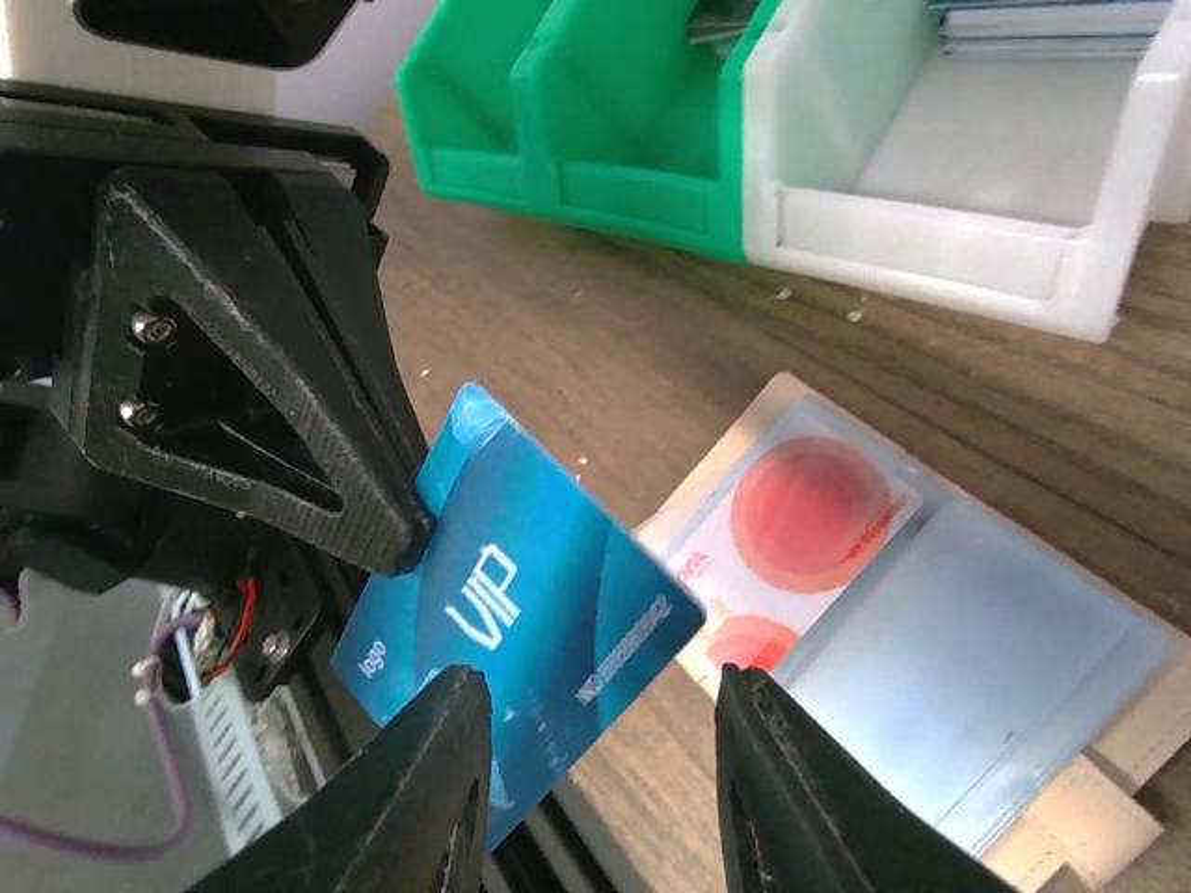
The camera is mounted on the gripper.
Is the red circle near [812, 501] skinnier than 3.1in?
yes
Does the red circle need moving right or left to be centred horizontally in the frame?
left
The blue VIP card is where the red circle has to end up. Which way does it move, left or right?
left
For the red circle to reach the blue VIP card, which depth direction relative to the camera is needed: farther or closer?
closer
